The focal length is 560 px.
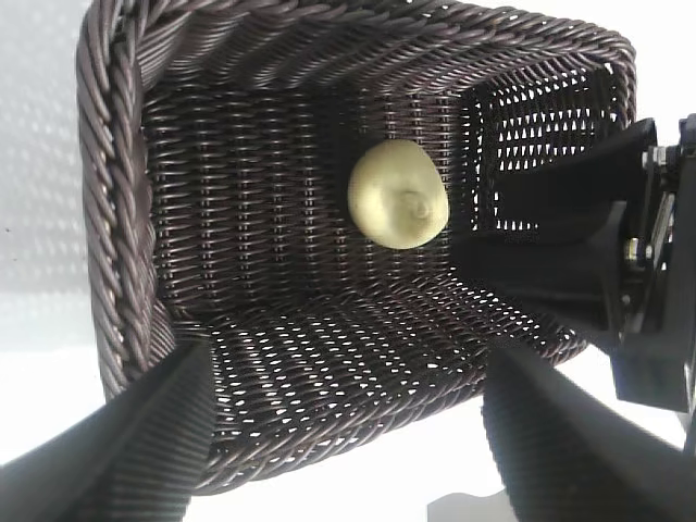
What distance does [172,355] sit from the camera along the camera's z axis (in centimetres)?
10.5

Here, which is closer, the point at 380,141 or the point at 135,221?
the point at 135,221

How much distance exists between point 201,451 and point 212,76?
0.20 meters

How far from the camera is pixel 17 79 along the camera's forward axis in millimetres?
240

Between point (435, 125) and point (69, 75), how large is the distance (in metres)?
0.21

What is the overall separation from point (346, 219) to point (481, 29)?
0.14 metres

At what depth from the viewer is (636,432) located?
3.37 inches

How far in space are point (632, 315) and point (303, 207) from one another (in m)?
0.18

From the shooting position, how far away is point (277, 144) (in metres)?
0.31

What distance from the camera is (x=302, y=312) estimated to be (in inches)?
12.44

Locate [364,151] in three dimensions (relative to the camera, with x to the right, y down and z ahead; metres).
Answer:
(0.006, -0.056, 0.333)

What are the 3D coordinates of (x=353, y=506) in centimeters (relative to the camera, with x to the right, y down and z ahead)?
(-0.1, 18.9, 41.1)

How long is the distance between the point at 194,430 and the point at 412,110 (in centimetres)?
28.0

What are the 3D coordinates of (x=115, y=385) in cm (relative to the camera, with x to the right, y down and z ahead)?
(-7.7, 4.4, 18.1)

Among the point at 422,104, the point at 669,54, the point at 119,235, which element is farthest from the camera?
the point at 669,54

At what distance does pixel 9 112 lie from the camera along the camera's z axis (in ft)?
0.79

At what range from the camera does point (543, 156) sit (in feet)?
1.14

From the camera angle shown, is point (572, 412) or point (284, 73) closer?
point (572, 412)

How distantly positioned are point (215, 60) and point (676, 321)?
213 millimetres

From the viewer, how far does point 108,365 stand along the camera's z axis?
0.18 m

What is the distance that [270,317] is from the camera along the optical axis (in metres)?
0.31

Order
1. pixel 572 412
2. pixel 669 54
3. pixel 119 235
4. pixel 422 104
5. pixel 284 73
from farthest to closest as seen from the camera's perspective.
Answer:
pixel 669 54
pixel 422 104
pixel 284 73
pixel 119 235
pixel 572 412

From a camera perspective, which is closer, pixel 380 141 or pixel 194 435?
pixel 194 435
